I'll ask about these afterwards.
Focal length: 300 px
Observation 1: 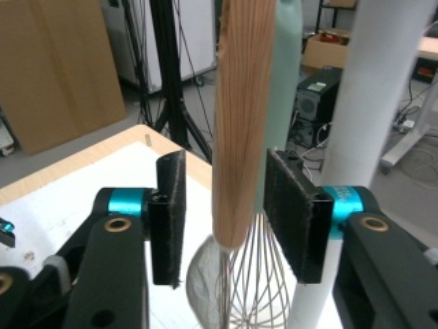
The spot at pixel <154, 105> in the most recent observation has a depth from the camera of 2.26 m.
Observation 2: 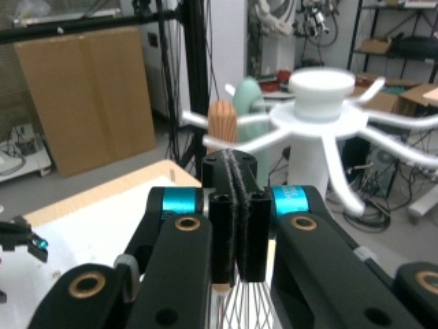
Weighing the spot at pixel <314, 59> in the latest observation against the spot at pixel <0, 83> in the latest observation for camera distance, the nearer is the spot at pixel <0, 83> in the latest observation.
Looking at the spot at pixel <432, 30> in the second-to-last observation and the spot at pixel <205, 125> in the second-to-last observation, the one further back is the spot at pixel <205, 125> in the second-to-last observation.
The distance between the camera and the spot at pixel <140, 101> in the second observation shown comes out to 2.09 m.
